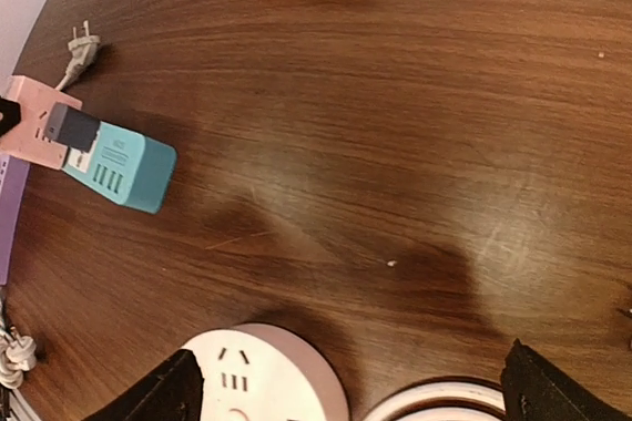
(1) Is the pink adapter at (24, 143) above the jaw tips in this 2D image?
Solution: Yes.
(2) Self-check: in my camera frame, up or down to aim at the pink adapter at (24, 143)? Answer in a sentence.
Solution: To point straight at the pink adapter at (24, 143), the robot's hand shifts in its camera picture up.
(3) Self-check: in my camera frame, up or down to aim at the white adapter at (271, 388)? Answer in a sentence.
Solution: To point straight at the white adapter at (271, 388), the robot's hand shifts in its camera picture down.
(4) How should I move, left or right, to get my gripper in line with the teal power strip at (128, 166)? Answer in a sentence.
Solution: From the hand's current position, the teal power strip at (128, 166) is to the left.
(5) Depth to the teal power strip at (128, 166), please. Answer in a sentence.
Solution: In camera coordinates, the teal power strip at (128, 166) has a depth of 21.7 cm.
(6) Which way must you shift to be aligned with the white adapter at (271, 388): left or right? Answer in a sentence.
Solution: Relative to the gripper, the white adapter at (271, 388) is on the left.
